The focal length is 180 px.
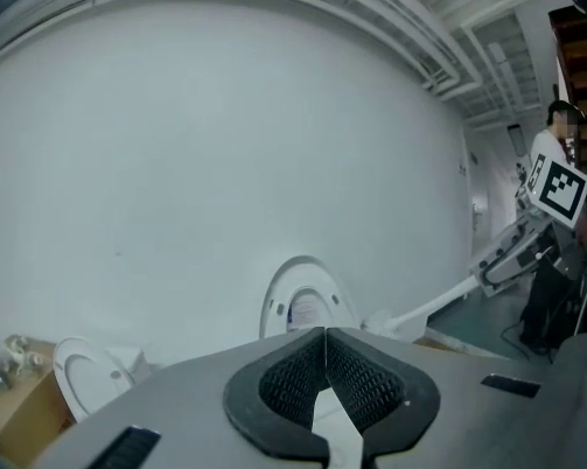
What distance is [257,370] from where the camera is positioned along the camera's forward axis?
0.203ft

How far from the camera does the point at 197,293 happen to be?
66.6 centimetres

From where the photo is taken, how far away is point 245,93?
2.355 feet

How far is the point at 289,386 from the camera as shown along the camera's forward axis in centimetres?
7.0

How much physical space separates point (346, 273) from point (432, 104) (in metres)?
2.033

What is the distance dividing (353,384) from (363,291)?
3.114 feet

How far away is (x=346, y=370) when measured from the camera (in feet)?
0.255

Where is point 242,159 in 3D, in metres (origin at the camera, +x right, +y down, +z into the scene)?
(-0.223, -0.319, 0.723)

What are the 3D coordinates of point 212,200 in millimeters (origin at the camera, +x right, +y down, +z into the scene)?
(-325, -138, 690)

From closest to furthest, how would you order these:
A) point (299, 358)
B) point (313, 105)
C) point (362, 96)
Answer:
point (299, 358) < point (313, 105) < point (362, 96)

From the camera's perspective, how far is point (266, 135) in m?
0.753

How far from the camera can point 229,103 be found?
69.7 cm

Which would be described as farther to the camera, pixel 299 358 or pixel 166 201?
pixel 166 201

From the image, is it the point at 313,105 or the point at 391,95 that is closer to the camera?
the point at 313,105

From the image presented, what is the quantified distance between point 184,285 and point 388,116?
155.9 cm

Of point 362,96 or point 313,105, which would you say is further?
point 362,96

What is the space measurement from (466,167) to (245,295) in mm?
2695

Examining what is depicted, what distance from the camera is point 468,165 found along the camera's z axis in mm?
1544

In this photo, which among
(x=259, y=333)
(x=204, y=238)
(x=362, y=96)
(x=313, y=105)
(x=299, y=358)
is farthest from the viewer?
(x=362, y=96)

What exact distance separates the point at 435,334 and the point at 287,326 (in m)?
1.325

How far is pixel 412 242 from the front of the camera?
1.063 metres

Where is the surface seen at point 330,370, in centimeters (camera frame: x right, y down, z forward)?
(2.1, 8.6, 9.2)

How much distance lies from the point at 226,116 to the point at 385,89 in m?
1.203
